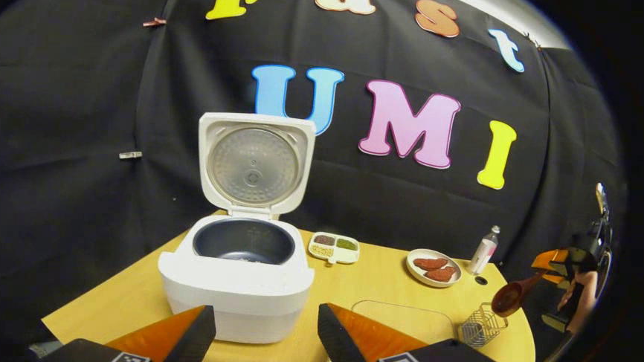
Which is the closer of the two, point 126,203 or point 444,276? Tell me briefly.
Point 444,276 is closer to the camera.
How much distance separates the camera from point 381,285 in inches? No need to be exact. Tell me briefly.
Around 22 inches.
What distance is point 239,78 from the camera at in inches? No need to be exact. Tell me briefly.
Point 239,78 sits about 31 inches away.
What's the as-the-crow-flies distance from point 287,47 to point 444,276 in inches? No need to be exact. Tell me briefly.
That's roughly 39 inches.
Could you estimate how far point 119,247 is from the camera in inches? No need to be exact. Tell me briefly.
Roughly 28 inches.
How distant is point 239,78 from point 351,196 in inches? No need to be exact. Tell me briefly.
Looks like 25 inches.
Along the viewing direction, how far away is point 351,196 in inches? No need to be exact. Tell me briefly.
Close to 33 inches.
